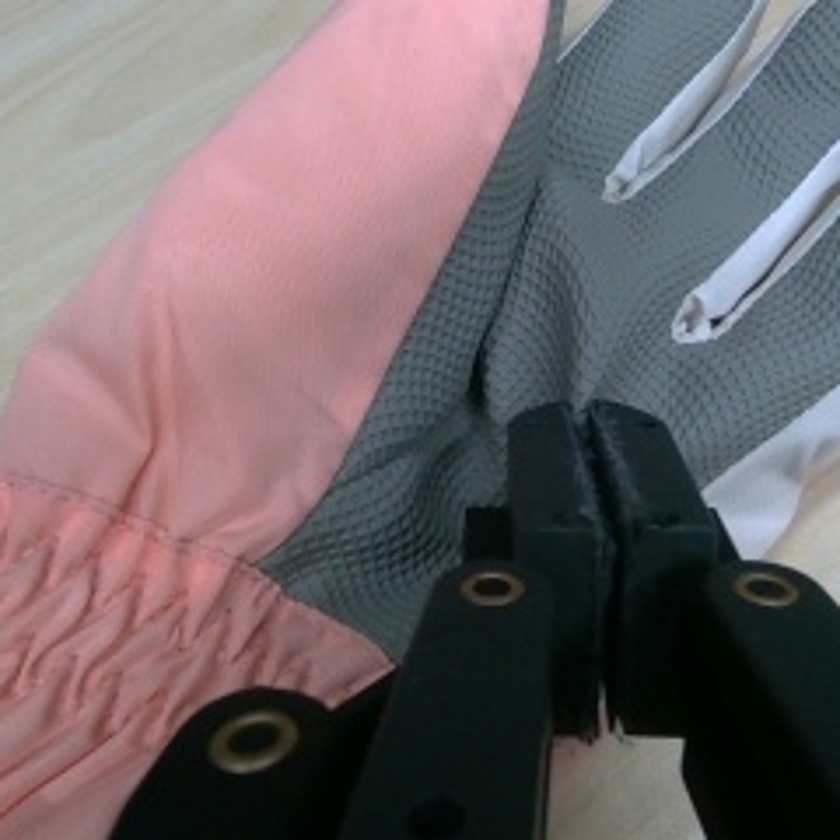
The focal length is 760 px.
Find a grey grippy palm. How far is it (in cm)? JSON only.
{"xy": [579, 260], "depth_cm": 11.8}
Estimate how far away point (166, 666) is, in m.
0.100
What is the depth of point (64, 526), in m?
0.108
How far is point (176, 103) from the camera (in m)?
0.159
